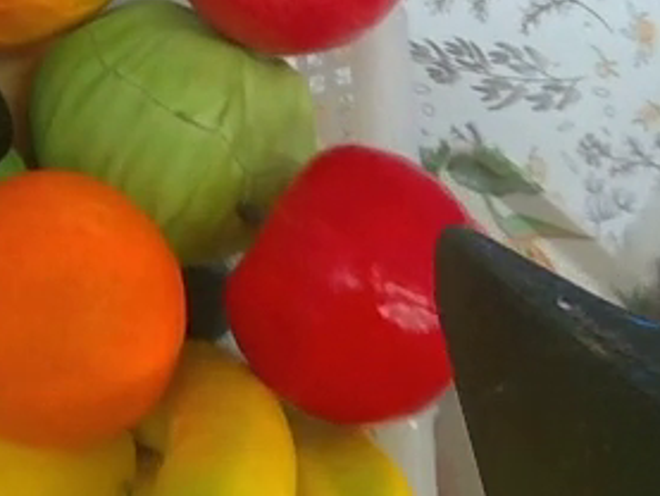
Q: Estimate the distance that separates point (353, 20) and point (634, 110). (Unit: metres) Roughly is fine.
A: 0.29 metres
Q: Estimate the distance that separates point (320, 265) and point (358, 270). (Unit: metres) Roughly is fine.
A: 0.01 metres
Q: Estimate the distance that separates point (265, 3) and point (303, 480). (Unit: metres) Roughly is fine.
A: 0.13 metres
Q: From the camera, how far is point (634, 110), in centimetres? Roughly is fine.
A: 53 centimetres
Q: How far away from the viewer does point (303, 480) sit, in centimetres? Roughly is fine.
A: 26 centimetres
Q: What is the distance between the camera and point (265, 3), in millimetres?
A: 271 millimetres
